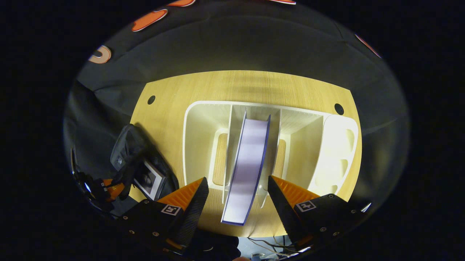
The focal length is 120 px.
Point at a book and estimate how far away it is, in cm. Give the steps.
Position in the image: (247, 163)
Edges: (234, 166), (261, 172)
Span in the image = √((261 - 234)² + (172 - 166)²) = 28 px
True span ≈ 2.9 cm
Distance = focal length · true span / span in the image = 120 · 2.9 / 28 = 12.4 cm
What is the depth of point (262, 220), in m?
0.292
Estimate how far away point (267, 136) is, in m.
0.122
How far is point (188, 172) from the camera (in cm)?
22.8
